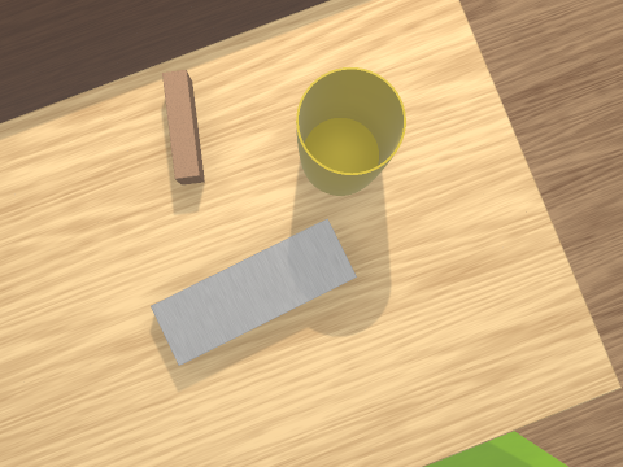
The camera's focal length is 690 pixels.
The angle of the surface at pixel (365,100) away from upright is 1 degree.
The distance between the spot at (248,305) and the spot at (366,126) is 27.9 centimetres.
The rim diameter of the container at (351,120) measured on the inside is 11.0 centimetres.
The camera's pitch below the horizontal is 85 degrees.
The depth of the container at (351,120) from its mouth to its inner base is 18.5 centimetres.
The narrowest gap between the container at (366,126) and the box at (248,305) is 3.4 centimetres.
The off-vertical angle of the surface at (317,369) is 90 degrees.
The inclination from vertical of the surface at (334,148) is 90 degrees.
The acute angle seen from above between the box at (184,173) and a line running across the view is 82 degrees.
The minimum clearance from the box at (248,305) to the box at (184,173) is 11.8 centimetres.
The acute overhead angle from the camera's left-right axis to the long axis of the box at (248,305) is 26 degrees.
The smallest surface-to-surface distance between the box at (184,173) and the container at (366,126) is 12.7 centimetres.
